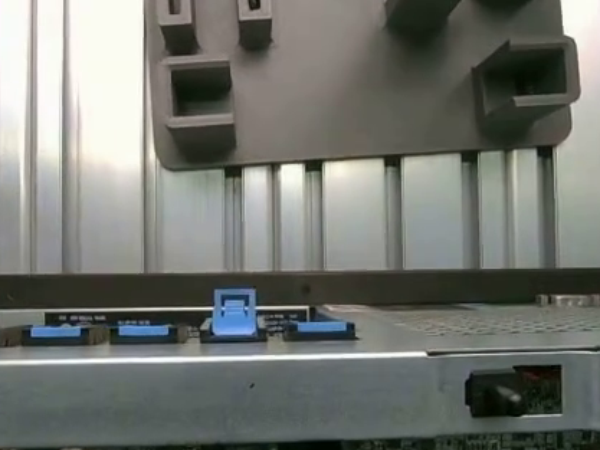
**Question:** distance camera the surface at [593, 72]
(in cm) Tell me briefly.
**Answer:** Roughly 30.4 cm.

**Question:** Depth difference? the surface at [370, 131] vs. the surface at [167, 114]. (in cm) Tell me briefly.
**Answer:** I'd say 4.7 cm.

**Question:** How far does the surface at [161, 155] lie from the point of view of this shot? (in cm) Tell me briefly.
**Answer:** Looks like 27.9 cm.

**Question:** Checking: how far is the surface at [435, 38] from my camera right now? (in cm) Tell me briefly.
**Answer:** Maybe 29.3 cm.

